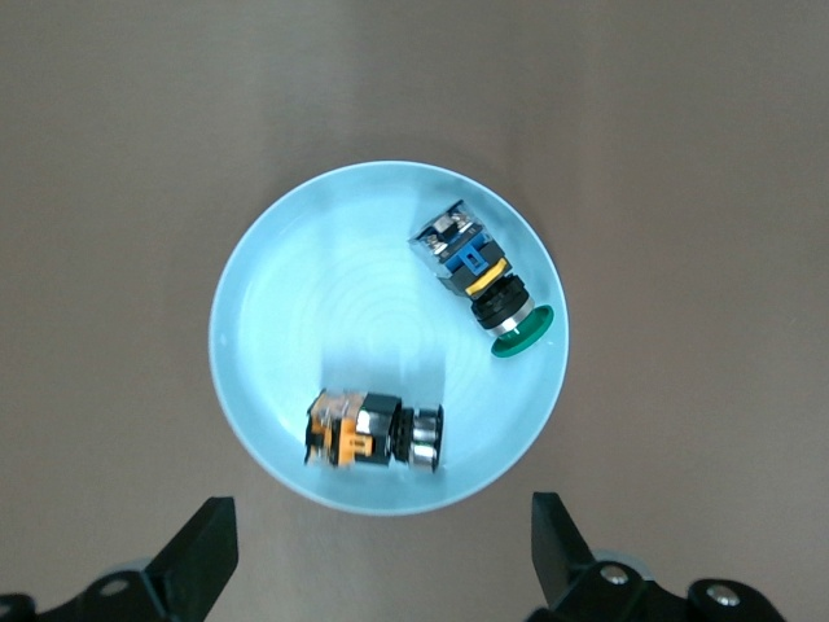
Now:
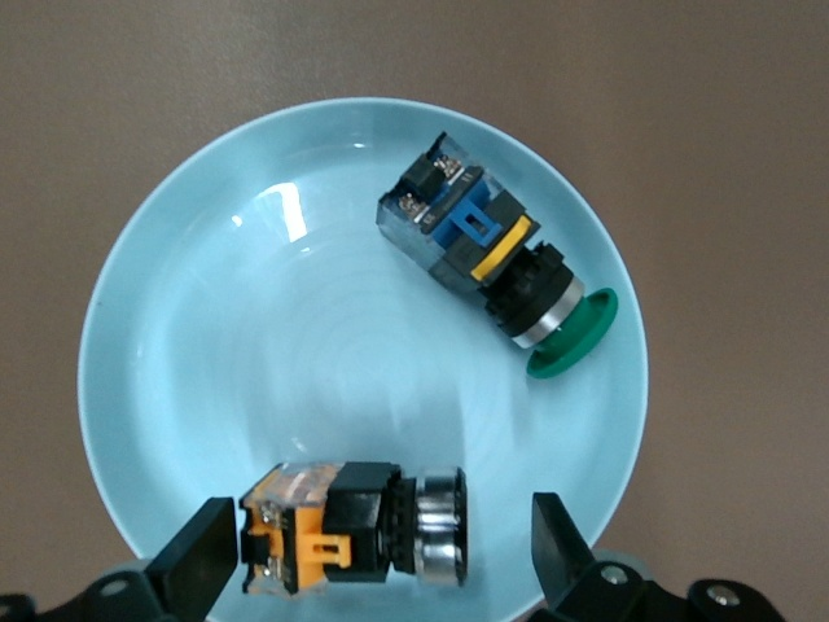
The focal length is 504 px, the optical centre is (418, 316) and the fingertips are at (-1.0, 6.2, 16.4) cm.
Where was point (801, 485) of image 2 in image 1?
[655, 442]
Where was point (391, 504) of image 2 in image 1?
[397, 422]
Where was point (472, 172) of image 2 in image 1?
[475, 228]
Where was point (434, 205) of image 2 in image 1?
[449, 245]
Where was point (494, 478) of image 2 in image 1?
[460, 414]
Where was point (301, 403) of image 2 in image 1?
[342, 351]
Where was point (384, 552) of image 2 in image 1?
[390, 449]
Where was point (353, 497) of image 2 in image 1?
[375, 415]
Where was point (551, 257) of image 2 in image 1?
[516, 284]
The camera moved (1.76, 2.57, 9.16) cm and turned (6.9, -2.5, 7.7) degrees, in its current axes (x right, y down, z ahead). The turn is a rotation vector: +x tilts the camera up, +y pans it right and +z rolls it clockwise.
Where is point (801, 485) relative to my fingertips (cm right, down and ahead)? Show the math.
Same point in image 1: (655, 442)
Lens distortion: small
Corrected for the turn = (655, 442) rotated by (-6.9, 2.5, -7.7) degrees = (711, 475)
Parallax in x = 711 - 801 = -90 px
Pixels from centre = 711 - 418 = 293 px
Depth = (focal length × move right - pixels from centre × move ahead) / parallax = (504 × 1.76 - 293 × 9.16) / (-90) = (887.04 - 2683.88) / (-90) = -1796.84 / (-90) = 20.0 cm
Right of the camera ≈ 15.4 cm
Down from the camera ≈ 6.7 cm
Offset = (right, down, depth) - fingertips = (15.4, 6.7, 20.0) - (-1.0, 6.2, 16.4) = (16.4, 0.5, 3.6) cm
Between the fingers? no
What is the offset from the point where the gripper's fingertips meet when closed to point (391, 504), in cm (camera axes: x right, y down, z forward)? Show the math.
Same point in image 1: (397, 422)
Lens distortion: small
Corrected for the turn = (397, 422) rotated by (-6.9, 2.5, -7.7) degrees = (438, 488)
Parallax in x = 438 - 391 = 47 px
Pixels from centre = 438 - 418 = 20 px
Depth = (focal length × move right - pixels from centre × move ahead) / parallax = (504 × 1.76 - 20 × 9.16) / 47 = (887.04 - 183.2) / 47 = 703.84 / 47 = 15.0 cm
Right of the camera = (x - centre x) × depth / focal length = (391 - 418) × 15.0 / 504 = -0.8 cm
Down from the camera = (y - centre y) × depth / focal length = (504 - 316) × 15.0 / 504 = 5.6 cm
Offset = (right, down, depth) - fingertips = (-0.8, 5.6, 15.0) - (-1.0, 6.2, 16.4) = (0.2, -0.6, -1.4) cm
Between the fingers? yes
